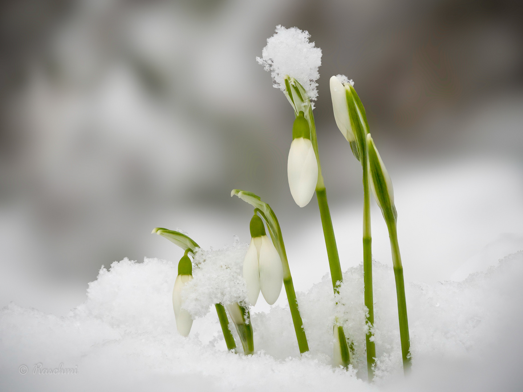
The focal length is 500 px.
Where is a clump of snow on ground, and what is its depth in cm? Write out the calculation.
Position in the image: (216, 279)
Opposite edges: (190, 312), (245, 243)
Apparent span = sqrt((245 - 190)^2 + (312 - 243)^2) = 88 px
Actual span: about 2.5 cm
Distance = focal length * actual span / apparent span = 500 * 2.5 / 88 = 14.2 cm
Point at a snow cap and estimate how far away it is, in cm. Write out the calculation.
Position in the image: (292, 59)
Opposite edges: (273, 35), (317, 96)
Apparent span = sqrt((317 - 273)^2 + (96 - 35)^2) = 75 px
Actual span: about 2.1 cm
Distance = focal length * actual span / apparent span = 500 * 2.1 / 75 = 14.0 cm
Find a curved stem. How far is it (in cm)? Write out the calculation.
Position in the image: (368, 262)
Opposite edges: (365, 142), (369, 379)
Apparent span = sqrt((369 - 365)^2 + (379 - 142)^2) = 237 px
Actual span: about 6.5 cm
Distance = focal length * actual span / apparent span = 500 * 6.5 / 237 = 13.7 cm
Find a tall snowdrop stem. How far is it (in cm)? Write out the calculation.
Position in the image: (320, 191)
Opposite edges: (293, 78), (345, 366)
Apparent span = sqrt((345 - 293)^2 + (366 - 78)^2) = 293 px
Actual span: about 8.4 cm
Distance = focal length * actual span / apparent span = 500 * 8.4 / 293 = 14.3 cm
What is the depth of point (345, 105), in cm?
13.1
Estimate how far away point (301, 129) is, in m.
0.134
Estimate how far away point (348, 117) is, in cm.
13.2
